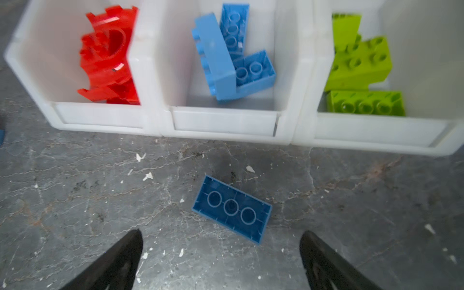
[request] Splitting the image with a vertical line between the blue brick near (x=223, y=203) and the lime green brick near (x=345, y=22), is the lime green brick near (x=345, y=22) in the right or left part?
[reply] right
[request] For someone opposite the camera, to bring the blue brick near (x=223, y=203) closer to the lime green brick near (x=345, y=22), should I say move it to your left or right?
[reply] left
